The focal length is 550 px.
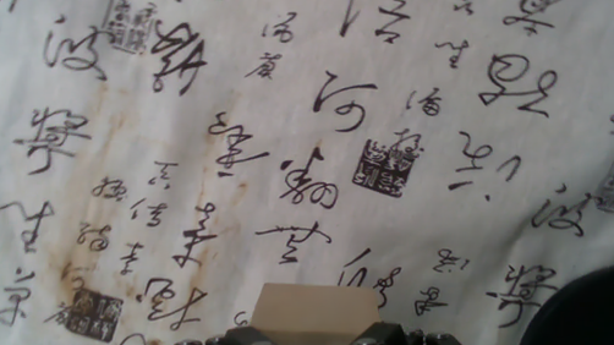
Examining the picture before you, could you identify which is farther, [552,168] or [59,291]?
[59,291]

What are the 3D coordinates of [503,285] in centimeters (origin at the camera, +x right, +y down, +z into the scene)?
(12.1, 7.0, 33.7)

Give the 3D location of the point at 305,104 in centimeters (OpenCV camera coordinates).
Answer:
(-0.1, -4.1, 33.0)

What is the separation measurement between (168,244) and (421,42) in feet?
0.641

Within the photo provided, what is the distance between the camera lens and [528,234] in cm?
33.0

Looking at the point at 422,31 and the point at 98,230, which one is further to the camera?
the point at 98,230

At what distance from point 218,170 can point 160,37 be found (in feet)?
0.277

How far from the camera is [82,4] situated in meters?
0.328

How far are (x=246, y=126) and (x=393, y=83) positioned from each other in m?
0.091

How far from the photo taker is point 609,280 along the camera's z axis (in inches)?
12.59

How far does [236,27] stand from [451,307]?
0.216 meters

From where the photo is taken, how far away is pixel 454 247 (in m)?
0.334

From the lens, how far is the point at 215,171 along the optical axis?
337 mm

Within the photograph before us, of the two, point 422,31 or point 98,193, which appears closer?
point 422,31

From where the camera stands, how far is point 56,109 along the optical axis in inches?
13.29

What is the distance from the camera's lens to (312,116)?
331 mm

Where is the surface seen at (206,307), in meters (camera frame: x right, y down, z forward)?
(-0.063, 0.085, 0.347)

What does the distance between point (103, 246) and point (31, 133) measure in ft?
0.262

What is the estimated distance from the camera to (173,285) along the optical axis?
13.63 inches

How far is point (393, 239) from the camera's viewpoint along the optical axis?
1.102ft

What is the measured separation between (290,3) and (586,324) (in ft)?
0.849
